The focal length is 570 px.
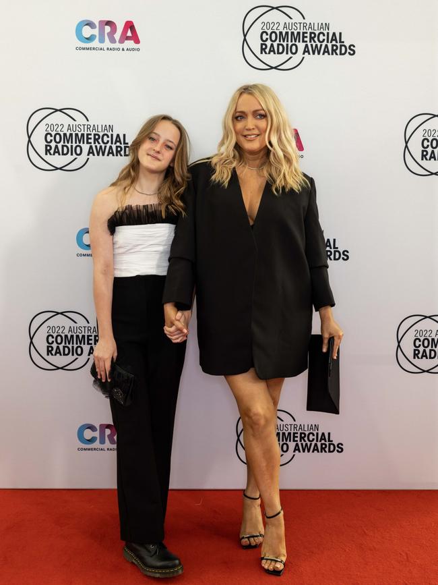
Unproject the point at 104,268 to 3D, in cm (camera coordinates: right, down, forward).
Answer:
(-49, -10, 243)

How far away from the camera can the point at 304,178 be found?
2590mm

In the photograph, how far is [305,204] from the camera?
100 inches

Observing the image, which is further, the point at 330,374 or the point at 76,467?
the point at 76,467

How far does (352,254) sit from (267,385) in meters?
1.02

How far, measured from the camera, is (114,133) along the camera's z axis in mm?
3082

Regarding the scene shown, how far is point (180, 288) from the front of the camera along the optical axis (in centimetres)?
238

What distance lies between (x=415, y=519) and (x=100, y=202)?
2230 mm

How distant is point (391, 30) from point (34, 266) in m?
2.34

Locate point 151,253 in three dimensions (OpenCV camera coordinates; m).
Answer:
(-0.29, -0.17, 2.48)

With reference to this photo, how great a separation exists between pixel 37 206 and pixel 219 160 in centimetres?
117

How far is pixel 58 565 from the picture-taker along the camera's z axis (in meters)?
2.45

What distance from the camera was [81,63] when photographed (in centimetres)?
304

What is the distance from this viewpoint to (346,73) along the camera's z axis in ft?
10.1

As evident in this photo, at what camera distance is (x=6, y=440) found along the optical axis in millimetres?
3244

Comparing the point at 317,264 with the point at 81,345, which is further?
the point at 81,345

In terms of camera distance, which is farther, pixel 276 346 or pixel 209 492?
pixel 209 492

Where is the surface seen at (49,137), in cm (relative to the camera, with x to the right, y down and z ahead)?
(-92, -84, 308)

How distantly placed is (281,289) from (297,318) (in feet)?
0.53

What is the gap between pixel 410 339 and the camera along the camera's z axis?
3254 mm

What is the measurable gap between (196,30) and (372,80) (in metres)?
0.99
